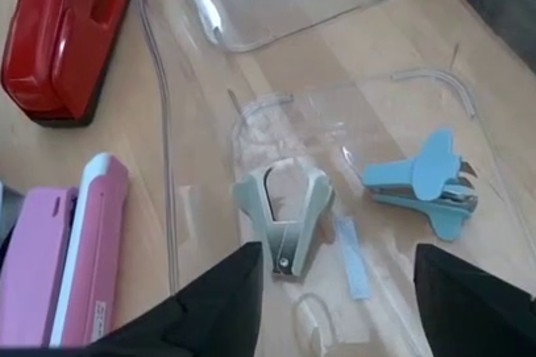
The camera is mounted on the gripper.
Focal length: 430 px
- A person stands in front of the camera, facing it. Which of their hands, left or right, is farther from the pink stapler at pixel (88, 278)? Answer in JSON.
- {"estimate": "left"}
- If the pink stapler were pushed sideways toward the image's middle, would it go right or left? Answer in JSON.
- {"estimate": "right"}
